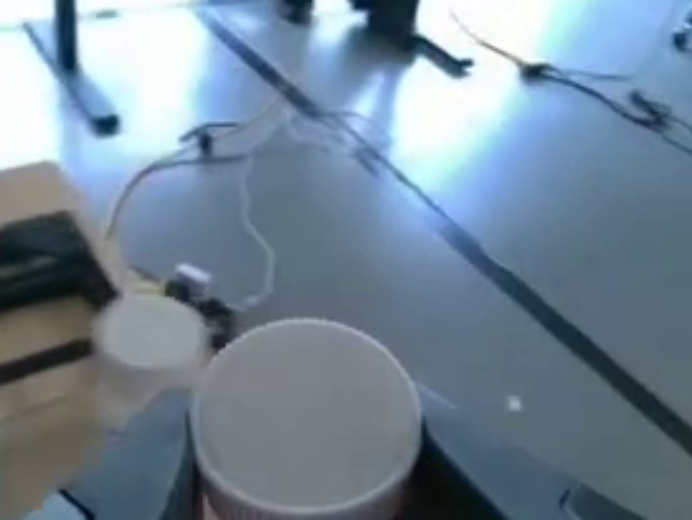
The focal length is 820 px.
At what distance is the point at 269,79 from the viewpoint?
9.383 feet

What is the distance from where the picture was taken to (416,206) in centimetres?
240.1

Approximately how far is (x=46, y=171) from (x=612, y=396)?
151.8 cm

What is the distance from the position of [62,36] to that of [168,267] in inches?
42.67

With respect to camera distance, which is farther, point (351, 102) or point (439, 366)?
point (351, 102)

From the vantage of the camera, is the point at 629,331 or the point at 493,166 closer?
the point at 629,331

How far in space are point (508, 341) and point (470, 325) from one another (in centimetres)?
9.3

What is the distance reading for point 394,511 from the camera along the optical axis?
9.1 centimetres

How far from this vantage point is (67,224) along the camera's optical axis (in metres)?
0.666

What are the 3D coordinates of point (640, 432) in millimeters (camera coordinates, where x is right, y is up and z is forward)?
(618, -370, 1850)

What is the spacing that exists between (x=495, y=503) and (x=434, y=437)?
1.6cm

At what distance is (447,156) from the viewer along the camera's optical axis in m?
2.645

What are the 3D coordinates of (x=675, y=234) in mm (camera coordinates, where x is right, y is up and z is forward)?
(927, 70, 2505)

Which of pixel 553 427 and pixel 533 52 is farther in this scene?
pixel 533 52

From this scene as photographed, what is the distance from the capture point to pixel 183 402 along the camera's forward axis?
0.096m

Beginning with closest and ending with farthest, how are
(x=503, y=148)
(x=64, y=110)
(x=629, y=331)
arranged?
(x=629, y=331), (x=64, y=110), (x=503, y=148)

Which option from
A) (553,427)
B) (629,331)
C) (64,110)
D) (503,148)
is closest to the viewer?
(553,427)

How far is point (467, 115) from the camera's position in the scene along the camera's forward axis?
2877 millimetres

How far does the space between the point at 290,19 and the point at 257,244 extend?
1.464 meters

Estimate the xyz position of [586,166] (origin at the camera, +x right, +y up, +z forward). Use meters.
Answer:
(0.747, 0.295, 2.741)

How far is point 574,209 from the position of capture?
8.288 feet

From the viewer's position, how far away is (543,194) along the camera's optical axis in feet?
8.403

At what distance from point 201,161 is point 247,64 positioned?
2.203 feet
